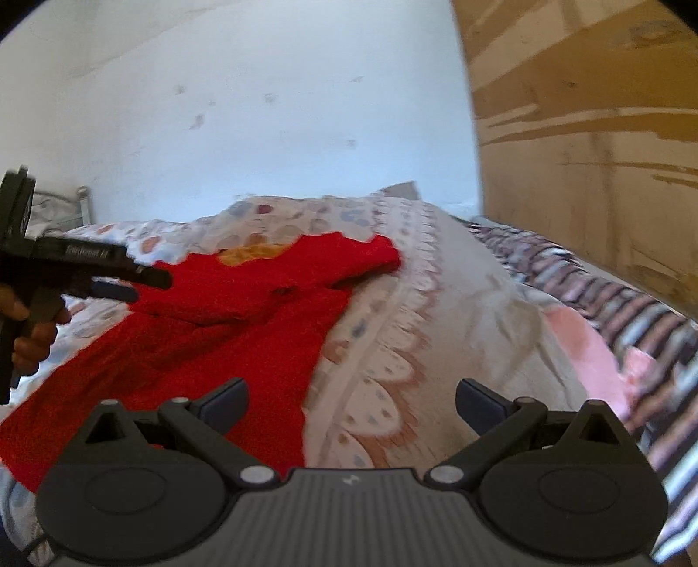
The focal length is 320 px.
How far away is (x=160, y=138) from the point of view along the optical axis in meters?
1.341

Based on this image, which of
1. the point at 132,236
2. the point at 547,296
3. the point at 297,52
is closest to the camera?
the point at 547,296

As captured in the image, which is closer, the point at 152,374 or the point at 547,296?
the point at 152,374

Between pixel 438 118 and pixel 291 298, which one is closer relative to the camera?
pixel 291 298

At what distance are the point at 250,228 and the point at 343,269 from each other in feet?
1.234

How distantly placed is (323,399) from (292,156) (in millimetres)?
1446

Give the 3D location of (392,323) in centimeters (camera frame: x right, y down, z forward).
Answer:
(3.5, 1.8, 28.5)

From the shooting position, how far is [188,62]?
3.880ft

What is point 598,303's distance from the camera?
0.317 meters

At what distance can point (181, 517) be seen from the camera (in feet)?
0.128

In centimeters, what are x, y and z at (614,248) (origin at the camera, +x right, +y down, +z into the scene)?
(59.5, -12.5, 54.8)

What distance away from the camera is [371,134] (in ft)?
4.410

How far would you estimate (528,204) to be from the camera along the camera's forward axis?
0.958 meters

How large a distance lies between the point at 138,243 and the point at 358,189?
3.372 feet

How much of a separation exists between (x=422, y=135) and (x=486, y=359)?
140.5 cm

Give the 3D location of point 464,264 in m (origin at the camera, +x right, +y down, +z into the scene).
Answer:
(0.165, -0.058, 0.456)

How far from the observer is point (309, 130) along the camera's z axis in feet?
4.411

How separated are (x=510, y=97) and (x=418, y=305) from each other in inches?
40.67

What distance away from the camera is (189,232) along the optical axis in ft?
2.207

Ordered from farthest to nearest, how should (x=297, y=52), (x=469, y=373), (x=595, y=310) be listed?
1. (x=297, y=52)
2. (x=595, y=310)
3. (x=469, y=373)

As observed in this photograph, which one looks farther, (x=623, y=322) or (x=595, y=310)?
(x=595, y=310)

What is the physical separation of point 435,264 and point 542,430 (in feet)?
1.275

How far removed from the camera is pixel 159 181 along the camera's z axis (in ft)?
4.689
